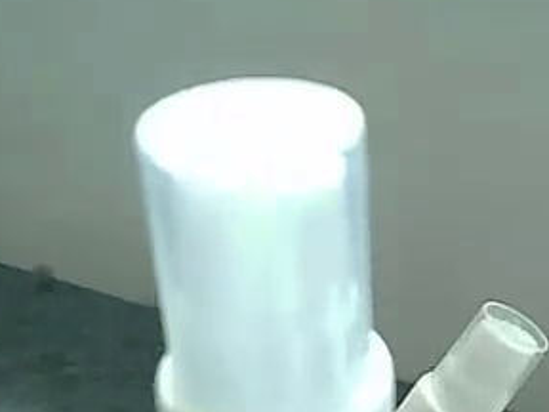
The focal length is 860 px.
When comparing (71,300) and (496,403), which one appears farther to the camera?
(71,300)

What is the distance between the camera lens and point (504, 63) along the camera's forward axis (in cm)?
33.3

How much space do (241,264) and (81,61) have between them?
12.89 inches

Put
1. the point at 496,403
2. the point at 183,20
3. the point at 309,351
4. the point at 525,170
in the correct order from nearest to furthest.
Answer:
the point at 309,351
the point at 496,403
the point at 525,170
the point at 183,20

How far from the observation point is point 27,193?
1.419 ft

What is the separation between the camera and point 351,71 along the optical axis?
354 millimetres

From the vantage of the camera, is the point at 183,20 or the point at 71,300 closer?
the point at 183,20

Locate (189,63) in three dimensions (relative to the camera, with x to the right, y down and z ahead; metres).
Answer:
(-0.036, -0.060, 0.378)

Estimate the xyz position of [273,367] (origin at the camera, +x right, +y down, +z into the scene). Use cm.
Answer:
(0.0, 1.7, 8.8)

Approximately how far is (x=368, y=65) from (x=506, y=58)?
5.4cm

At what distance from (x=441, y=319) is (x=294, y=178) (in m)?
0.315

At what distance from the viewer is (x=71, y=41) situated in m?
0.393

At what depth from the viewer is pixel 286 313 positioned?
8.7 cm

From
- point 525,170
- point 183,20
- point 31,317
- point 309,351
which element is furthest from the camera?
point 31,317

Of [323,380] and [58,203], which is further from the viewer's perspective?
[58,203]

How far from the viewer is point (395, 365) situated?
401 millimetres

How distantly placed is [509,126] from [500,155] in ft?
0.040

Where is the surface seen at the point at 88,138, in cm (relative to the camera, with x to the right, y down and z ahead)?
(-8.5, -3.0, 40.9)

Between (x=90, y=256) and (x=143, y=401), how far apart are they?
0.096 metres

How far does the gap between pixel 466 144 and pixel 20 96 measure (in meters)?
0.206

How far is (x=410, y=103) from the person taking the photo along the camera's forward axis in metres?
0.351

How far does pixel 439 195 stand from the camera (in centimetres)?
36.1

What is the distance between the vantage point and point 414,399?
0.195 m
